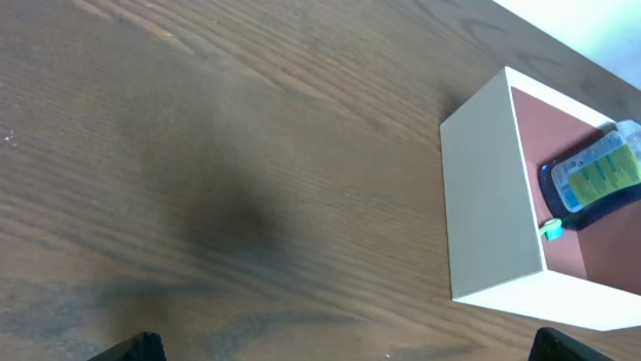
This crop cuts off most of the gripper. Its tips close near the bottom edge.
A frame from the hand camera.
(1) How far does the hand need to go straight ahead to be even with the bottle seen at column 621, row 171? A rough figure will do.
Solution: 0.27 m
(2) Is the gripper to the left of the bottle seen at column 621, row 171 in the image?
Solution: yes
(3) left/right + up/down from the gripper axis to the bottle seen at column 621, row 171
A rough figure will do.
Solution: 0.26 m right and 0.05 m down
